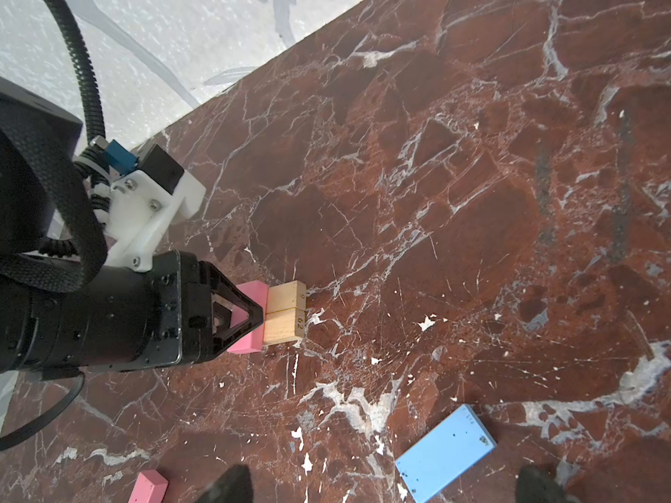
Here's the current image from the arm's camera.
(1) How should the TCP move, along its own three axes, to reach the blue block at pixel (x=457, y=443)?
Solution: 51mm right, 83mm down and 82mm forward
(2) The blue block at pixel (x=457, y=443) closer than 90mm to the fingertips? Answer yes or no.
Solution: No
